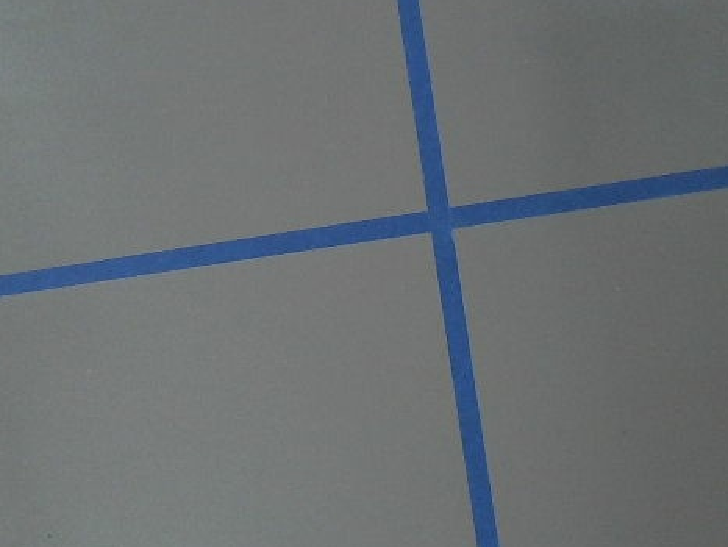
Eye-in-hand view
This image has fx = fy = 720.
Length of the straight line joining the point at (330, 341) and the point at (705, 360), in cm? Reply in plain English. ~17.1 centimetres
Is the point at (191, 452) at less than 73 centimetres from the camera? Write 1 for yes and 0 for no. 1
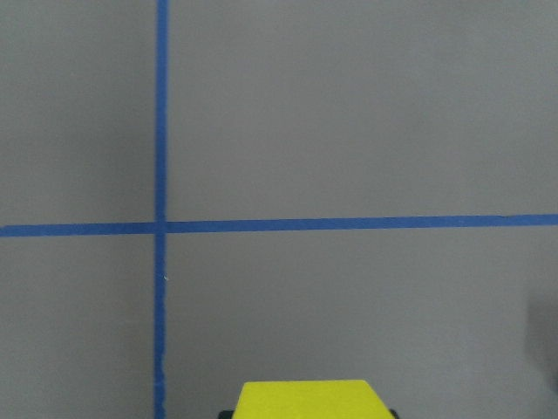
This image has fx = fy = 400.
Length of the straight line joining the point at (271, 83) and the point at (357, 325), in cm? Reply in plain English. ~22.4 centimetres
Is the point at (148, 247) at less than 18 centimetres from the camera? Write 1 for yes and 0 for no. 0
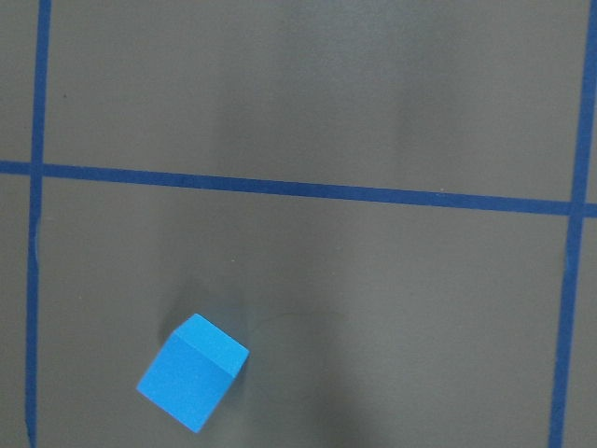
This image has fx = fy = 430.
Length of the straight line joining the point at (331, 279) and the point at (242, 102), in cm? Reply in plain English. ~14.9 centimetres
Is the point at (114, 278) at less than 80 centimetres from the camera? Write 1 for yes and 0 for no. 1
